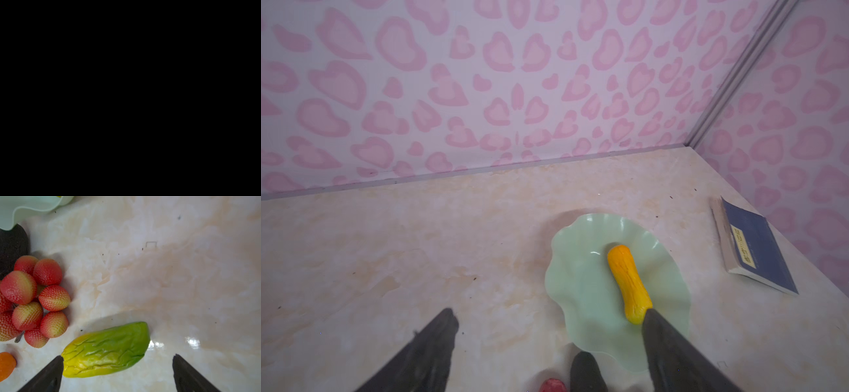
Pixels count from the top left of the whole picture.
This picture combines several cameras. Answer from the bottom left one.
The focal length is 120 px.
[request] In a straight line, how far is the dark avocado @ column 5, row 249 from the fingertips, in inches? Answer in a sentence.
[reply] The dark avocado @ column 5, row 249 is located 8.3 inches from the end effector's fingertips.
